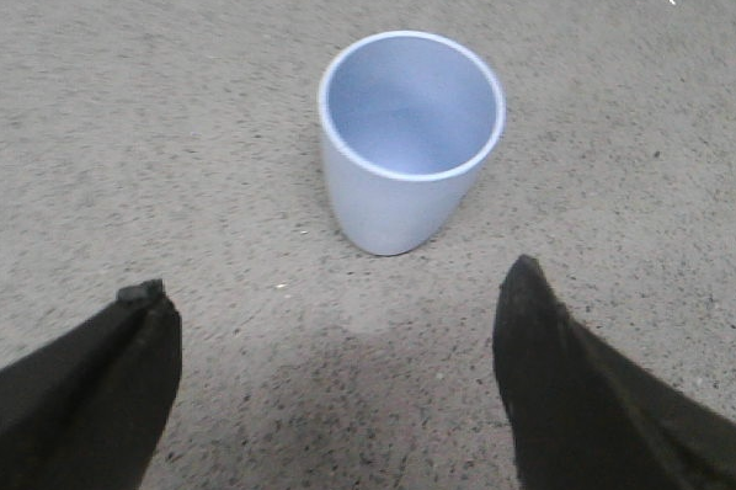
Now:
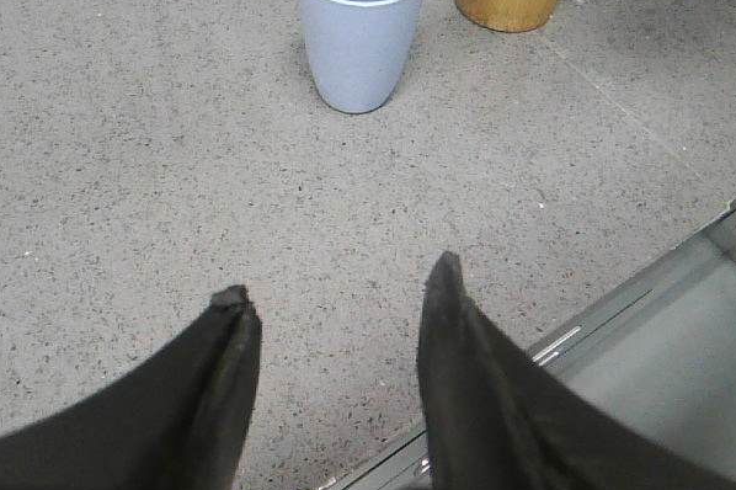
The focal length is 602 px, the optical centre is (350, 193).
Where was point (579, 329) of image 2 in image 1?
out of view
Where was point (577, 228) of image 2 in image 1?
out of view
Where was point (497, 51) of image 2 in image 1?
out of view
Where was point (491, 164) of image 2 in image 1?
out of view
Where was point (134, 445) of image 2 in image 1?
on the gripper
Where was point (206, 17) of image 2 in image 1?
[513, 53]
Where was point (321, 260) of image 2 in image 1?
hidden
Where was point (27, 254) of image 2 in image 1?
[280, 286]
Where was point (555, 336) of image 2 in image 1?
out of view
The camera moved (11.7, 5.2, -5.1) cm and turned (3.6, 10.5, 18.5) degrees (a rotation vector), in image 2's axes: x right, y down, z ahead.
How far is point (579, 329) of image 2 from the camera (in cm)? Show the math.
In image 1: out of view, so can't triangulate
Depth ~ 35.1 cm
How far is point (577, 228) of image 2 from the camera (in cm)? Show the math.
In image 1: out of view, so can't triangulate
Depth ~ 38.1 cm
